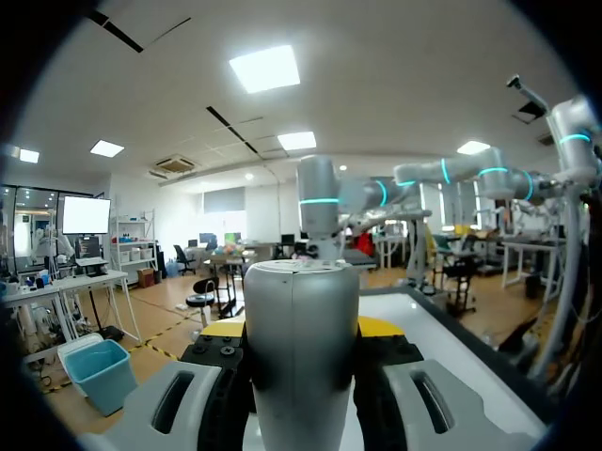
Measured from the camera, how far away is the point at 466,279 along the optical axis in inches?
76.73

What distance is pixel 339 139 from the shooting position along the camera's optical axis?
3296 mm

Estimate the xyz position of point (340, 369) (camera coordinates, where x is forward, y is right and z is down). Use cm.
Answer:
(7.1, 1.5, 6.0)

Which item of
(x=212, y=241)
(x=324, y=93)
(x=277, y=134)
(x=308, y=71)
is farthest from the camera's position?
(x=212, y=241)

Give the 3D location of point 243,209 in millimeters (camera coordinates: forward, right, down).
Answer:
(5049, -1646, -617)

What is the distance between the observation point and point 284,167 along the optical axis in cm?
448.7

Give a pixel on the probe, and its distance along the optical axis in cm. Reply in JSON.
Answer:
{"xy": [301, 349], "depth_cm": 6.8}

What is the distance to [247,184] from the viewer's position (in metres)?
5.022

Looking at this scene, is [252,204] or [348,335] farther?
[252,204]

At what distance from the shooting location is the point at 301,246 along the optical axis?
1.644ft

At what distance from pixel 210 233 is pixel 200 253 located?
0.609 metres

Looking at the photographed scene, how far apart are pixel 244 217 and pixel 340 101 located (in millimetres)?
3791

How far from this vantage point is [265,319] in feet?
0.237

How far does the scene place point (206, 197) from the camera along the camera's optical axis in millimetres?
5157

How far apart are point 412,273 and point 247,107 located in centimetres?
292.4

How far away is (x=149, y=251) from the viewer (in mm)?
3619

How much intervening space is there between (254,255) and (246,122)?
6.300 ft

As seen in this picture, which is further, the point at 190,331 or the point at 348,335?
the point at 190,331
